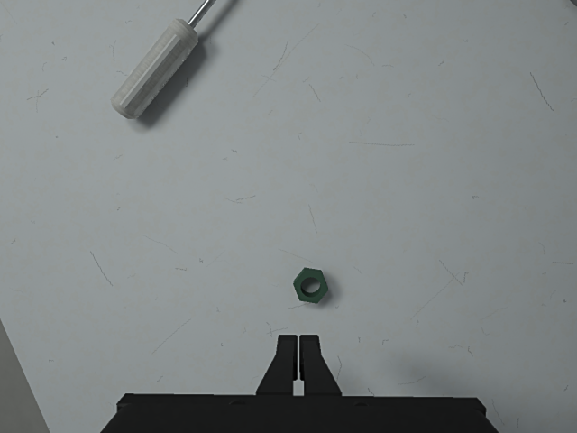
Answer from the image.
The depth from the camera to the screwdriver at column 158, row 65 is 20.4 cm.
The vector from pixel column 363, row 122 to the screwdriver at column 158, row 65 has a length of 12.8 cm.
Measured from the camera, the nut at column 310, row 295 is 22.0 cm away.
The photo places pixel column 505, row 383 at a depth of 22.3 cm.
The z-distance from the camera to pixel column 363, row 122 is 21.8 cm.
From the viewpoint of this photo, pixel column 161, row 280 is 23.1 cm away.
